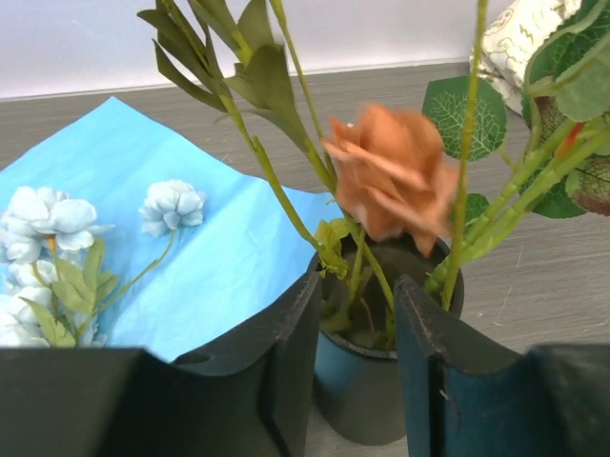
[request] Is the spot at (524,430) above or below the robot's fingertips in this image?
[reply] In the image, the spot at (524,430) is below the robot's fingertips.
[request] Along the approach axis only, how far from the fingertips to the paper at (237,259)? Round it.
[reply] Roughly 16 cm.
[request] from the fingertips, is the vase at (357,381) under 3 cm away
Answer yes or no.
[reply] No.
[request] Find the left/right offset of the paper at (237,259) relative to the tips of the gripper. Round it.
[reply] Looks like 12 cm left.
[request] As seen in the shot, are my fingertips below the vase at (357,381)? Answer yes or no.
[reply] No.
